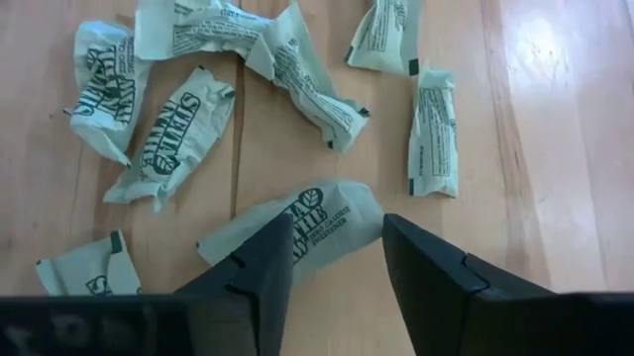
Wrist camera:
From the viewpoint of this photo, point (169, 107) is 4.3 in away.
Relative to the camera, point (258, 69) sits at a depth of 4.6 in.
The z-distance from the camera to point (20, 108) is 4.1 in.
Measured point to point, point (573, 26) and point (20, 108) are 10.2 in apart.
